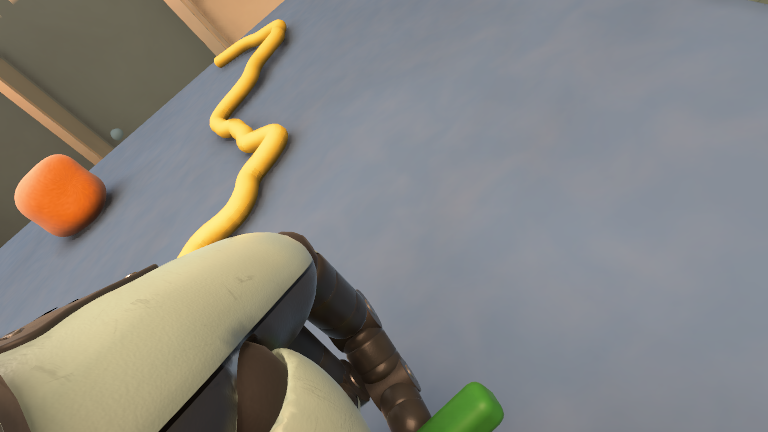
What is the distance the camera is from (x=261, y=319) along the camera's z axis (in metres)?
0.096

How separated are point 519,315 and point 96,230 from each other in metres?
0.798

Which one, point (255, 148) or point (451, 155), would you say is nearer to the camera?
point (451, 155)

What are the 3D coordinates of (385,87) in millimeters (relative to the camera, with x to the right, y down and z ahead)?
(2, -128, 522)

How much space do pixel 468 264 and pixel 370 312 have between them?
13.0 centimetres

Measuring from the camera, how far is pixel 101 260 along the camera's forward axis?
72.2 cm

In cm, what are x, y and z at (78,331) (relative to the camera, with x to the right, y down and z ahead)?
(-4.1, 1.6, 7.1)

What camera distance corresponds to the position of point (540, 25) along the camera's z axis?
0.418m

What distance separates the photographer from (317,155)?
51.4cm

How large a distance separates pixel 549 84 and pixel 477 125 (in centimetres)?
5.6

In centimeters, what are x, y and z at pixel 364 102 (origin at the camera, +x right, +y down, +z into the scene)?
(-2.0, -11.5, 52.9)

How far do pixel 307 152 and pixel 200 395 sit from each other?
1.555ft

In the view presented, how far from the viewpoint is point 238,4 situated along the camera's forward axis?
85.27 inches

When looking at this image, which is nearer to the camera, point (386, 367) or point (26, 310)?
point (386, 367)

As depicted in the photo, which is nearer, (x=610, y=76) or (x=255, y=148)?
(x=610, y=76)

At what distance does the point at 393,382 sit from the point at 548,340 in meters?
0.094

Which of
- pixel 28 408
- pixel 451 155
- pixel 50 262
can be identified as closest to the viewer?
pixel 28 408

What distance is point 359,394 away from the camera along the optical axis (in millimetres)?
164

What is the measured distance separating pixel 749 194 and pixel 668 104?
79 millimetres

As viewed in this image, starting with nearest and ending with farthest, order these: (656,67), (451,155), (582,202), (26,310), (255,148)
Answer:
1. (582,202)
2. (656,67)
3. (451,155)
4. (255,148)
5. (26,310)

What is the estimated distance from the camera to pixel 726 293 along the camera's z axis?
20.1 centimetres

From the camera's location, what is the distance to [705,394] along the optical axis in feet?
0.601

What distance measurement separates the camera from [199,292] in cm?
8.8
